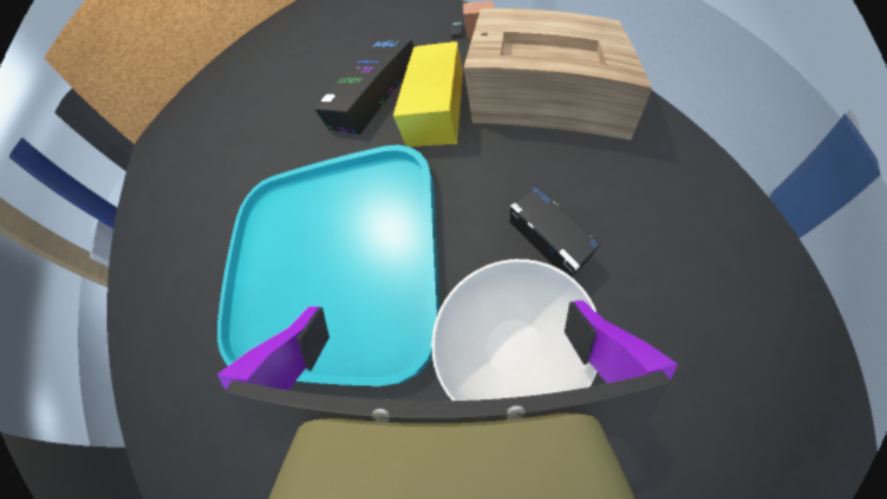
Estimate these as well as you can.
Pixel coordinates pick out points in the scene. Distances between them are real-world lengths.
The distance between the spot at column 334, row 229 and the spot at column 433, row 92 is 15.0 cm.
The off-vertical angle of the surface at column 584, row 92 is 0 degrees.
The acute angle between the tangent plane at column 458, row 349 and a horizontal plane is 56 degrees.
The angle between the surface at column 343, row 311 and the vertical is 90 degrees.
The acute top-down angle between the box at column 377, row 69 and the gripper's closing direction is 64 degrees.
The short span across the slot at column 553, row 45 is 4.7 cm.
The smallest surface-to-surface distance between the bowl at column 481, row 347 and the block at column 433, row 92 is 13.8 cm.
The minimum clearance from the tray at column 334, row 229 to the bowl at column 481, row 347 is 1.5 cm.
